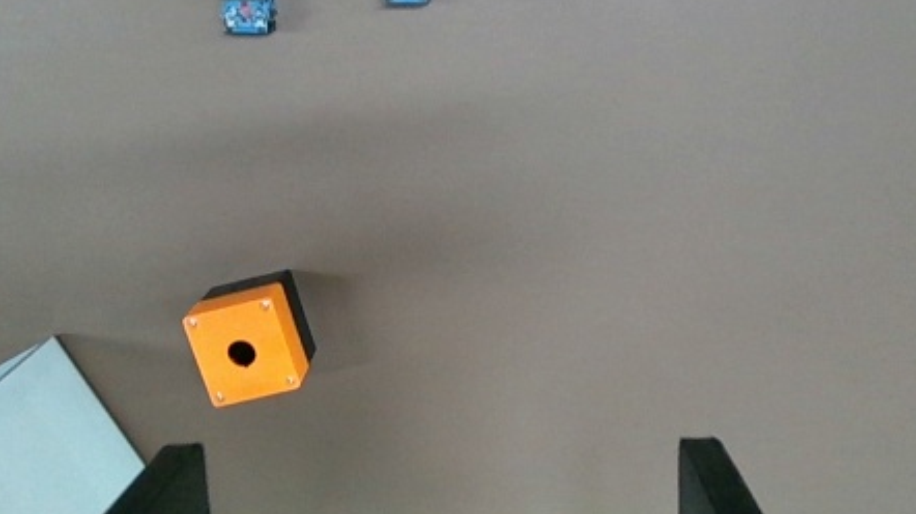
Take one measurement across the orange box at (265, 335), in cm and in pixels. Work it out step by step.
True size: about 8.7 cm
Opposite edges: (196, 358), (306, 322)
Apparent size = sqrt((306 - 196)^2 + (358 - 322)^2) = 116 px
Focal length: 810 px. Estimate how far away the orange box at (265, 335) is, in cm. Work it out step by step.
Distance from the camera = focal length * true size / apparent size = 810 * 8.7 / 116 = 60.7 cm
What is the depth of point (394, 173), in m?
0.645
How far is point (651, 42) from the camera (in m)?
0.622
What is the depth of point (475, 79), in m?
0.628
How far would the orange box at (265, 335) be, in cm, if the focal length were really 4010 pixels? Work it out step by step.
Distance from the camera = focal length * true size / apparent size = 4010 * 8.7 / 116 = 300.8 cm
